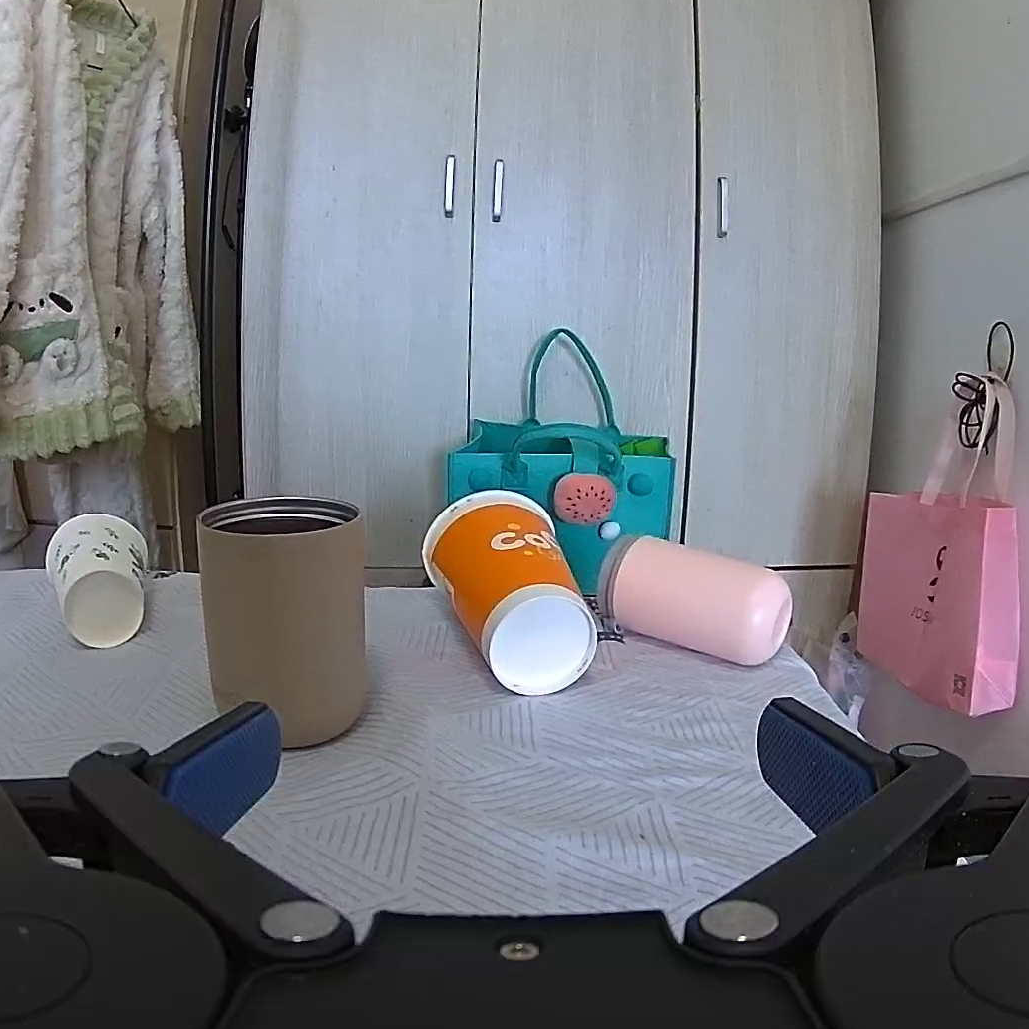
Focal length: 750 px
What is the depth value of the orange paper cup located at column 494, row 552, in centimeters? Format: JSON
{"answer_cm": 42.3}
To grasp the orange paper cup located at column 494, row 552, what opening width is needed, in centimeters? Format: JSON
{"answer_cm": 6.7}
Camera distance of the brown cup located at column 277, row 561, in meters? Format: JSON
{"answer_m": 0.291}
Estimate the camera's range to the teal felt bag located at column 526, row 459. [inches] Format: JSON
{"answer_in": 37.3}
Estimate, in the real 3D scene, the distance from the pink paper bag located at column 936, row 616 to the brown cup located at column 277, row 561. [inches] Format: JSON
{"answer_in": 34.7}
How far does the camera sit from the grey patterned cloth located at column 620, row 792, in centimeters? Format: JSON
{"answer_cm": 30.3}
